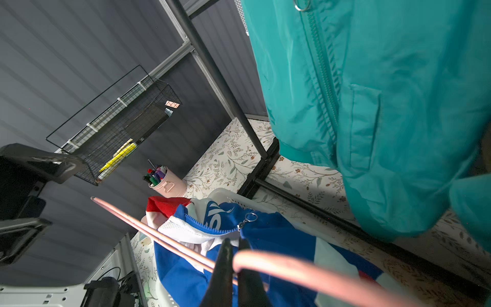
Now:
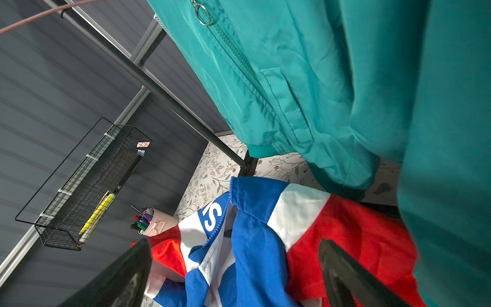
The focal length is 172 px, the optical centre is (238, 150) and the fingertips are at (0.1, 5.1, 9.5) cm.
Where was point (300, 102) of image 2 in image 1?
[378, 131]
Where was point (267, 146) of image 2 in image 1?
[305, 153]
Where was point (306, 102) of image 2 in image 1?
[386, 134]
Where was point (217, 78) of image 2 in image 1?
[281, 68]
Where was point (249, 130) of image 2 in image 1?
[294, 131]
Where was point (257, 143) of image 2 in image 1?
[296, 146]
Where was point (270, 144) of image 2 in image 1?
[309, 152]
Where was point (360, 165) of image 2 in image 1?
[418, 216]
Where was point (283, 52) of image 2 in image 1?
[399, 78]
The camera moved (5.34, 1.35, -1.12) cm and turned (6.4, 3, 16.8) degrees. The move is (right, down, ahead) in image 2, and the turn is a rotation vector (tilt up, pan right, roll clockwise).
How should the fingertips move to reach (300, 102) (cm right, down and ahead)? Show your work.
Match in image 1: (378, 131)
Lens distortion: small
Without the rotation = (378, 131) rotated by (-6.4, -3, -16.8) degrees = (353, 114)
Disparity in x = 353 - 300 = 53 px
Pixels from centre = 353 - 238 = 115 px
Depth = (focal length * move right - pixels from centre * move ahead) / disparity = (172 * 5.34 - 115 * (-1.12)) / 53 = (918.48 - (-128.8)) / 53 = 1047.28 / 53 = 19.8 cm
Right of the camera: about 7.2 cm
Down from the camera: about -5.2 cm
Offset = (right, down, depth) - fingertips = (7.2, -5.2, 19.8) - (0.1, 5.1, 9.5) = (7.1, -10.3, 10.3) cm
Would the fingertips close on that exact spot? no
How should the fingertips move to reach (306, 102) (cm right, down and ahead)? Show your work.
Match in image 1: (386, 134)
Lens distortion: small
Without the rotation = (386, 134) rotated by (-6.4, -3, -16.8) degrees = (361, 115)
Disparity in x = 361 - 306 = 55 px
Pixels from centre = 361 - 238 = 123 px
Depth = (focal length * move right - pixels from centre * move ahead) / disparity = (172 * 5.34 - 123 * (-1.12)) / 55 = (918.48 - (-137.76)) / 55 = 1056.24 / 55 = 19.2 cm
Right of the camera: about 7.7 cm
Down from the camera: about -5.0 cm
Offset = (right, down, depth) - fingertips = (7.7, -5.0, 19.2) - (0.1, 5.1, 9.5) = (7.6, -10.1, 9.7) cm
Would the fingertips close on that exact spot? no
